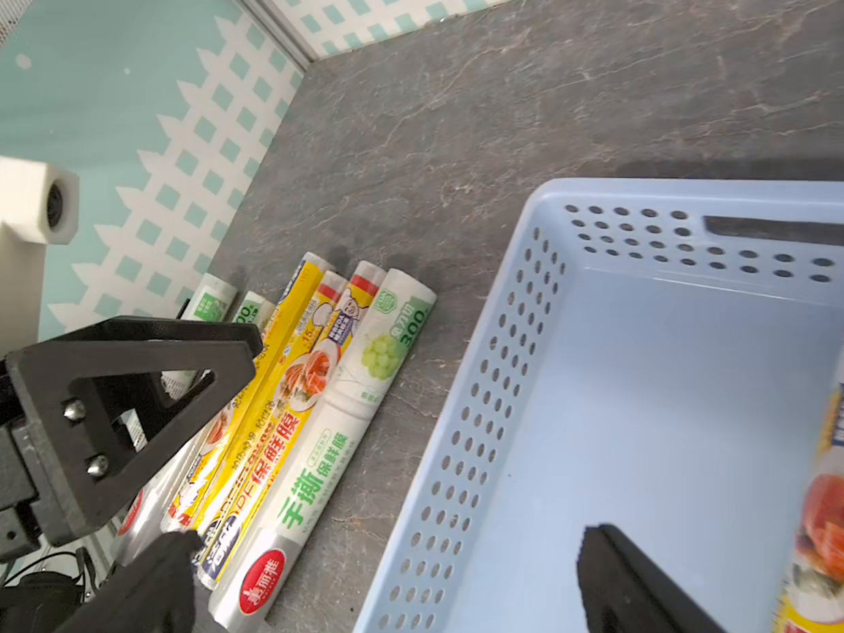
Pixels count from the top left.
To withdraw sideways from the white green-labelled roll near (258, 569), should the gripper move to the left or to the right?
A. left B. right
B

What horizontal direction, left or right, takes the basket near (640, 392) to the white green-labelled roll in this picture?
A. right B. left
B

Determine whether a 30 centimetres forward translation of the gripper moves the fingertips beyond the point level with the basket near (640, 392).
A. No B. Yes
B

